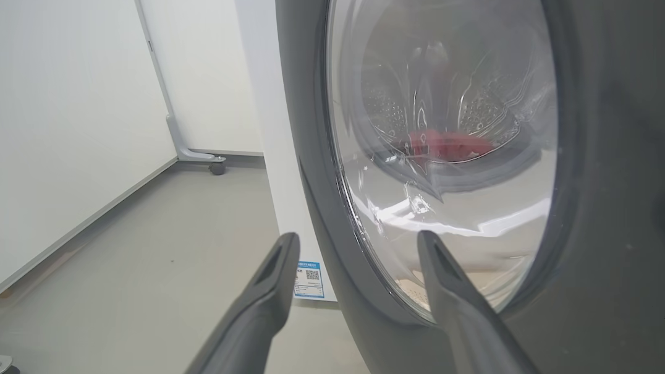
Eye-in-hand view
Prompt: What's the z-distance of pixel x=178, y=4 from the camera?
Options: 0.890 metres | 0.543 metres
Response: 0.890 metres

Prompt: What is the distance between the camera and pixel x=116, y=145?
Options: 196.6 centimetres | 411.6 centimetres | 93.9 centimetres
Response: 93.9 centimetres

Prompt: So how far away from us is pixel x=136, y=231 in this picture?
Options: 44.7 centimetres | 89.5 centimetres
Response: 89.5 centimetres

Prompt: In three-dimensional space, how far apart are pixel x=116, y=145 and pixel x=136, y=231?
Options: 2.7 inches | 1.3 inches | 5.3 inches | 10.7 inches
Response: 10.7 inches

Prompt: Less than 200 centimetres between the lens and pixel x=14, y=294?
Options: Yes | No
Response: Yes

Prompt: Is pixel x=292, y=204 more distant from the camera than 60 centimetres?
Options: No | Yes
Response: No

